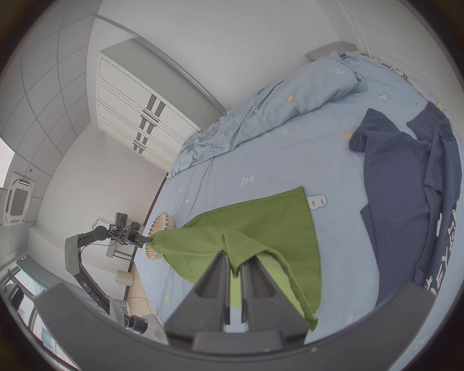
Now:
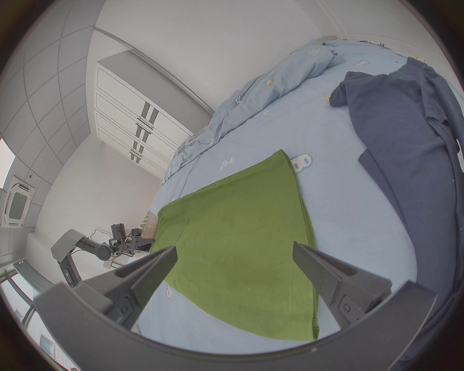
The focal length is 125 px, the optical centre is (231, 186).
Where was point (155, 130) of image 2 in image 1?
[161, 123]
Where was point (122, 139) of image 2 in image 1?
[125, 130]
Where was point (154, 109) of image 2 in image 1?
[161, 102]
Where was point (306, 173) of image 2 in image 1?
[320, 212]
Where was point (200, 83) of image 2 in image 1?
[209, 76]
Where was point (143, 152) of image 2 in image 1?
[147, 144]
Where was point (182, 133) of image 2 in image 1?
[188, 127]
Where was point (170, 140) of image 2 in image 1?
[176, 134]
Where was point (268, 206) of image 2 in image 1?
[289, 235]
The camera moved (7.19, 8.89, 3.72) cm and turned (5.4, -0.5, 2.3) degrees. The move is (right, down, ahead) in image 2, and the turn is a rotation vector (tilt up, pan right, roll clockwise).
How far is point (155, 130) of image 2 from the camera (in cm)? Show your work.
In image 1: (161, 123)
Lens distortion: too large to triangulate
Depth ~ 132.8 cm
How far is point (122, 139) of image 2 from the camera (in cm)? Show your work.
In image 1: (125, 130)
Lens distortion: too large to triangulate
Depth ~ 154.0 cm
